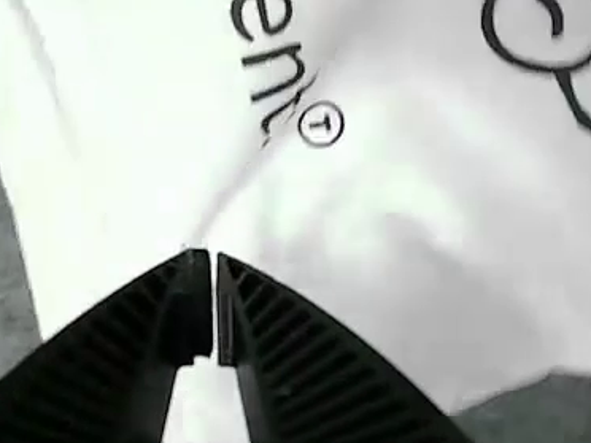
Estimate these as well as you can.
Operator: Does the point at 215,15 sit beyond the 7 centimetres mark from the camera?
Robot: yep
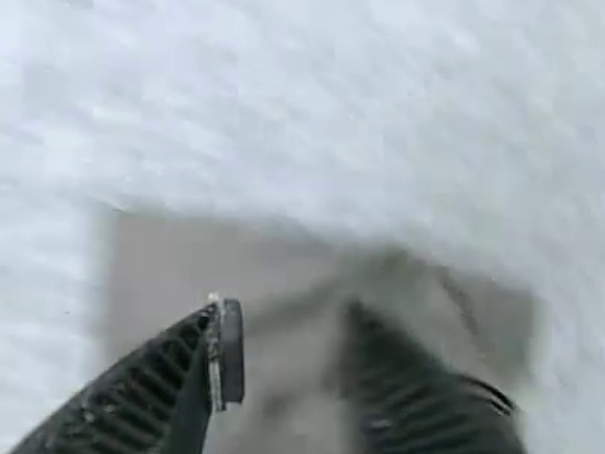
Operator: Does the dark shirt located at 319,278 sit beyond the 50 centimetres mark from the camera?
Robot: nope
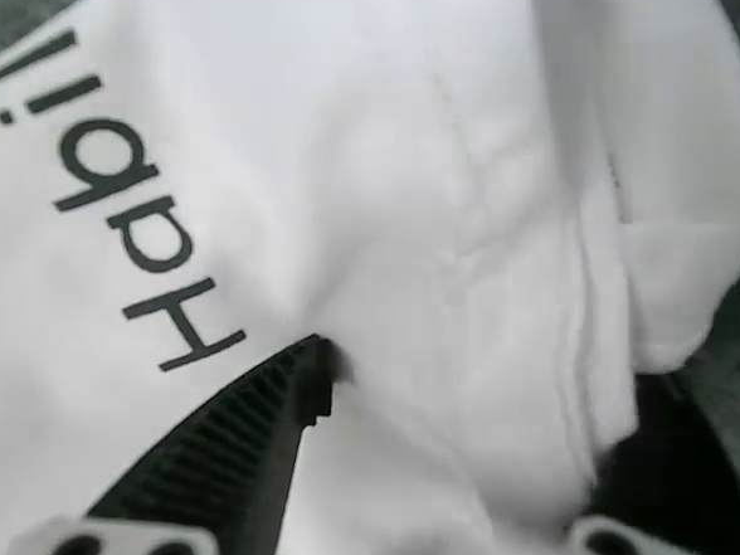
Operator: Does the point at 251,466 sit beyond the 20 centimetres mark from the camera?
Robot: nope
